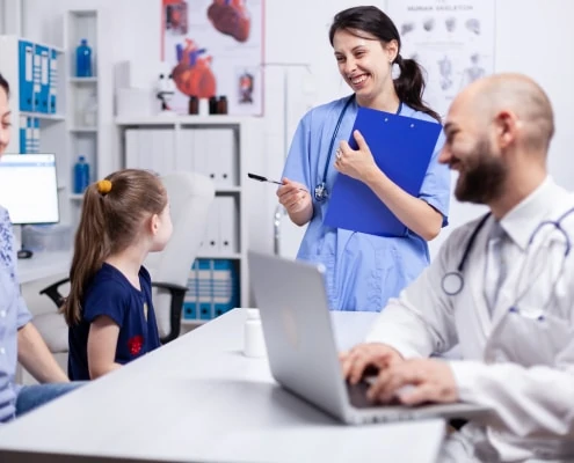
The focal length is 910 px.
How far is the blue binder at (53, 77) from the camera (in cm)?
490.2
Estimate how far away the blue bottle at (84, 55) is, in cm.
512.1
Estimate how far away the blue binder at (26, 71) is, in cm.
453.5
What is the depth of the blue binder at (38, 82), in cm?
466.0
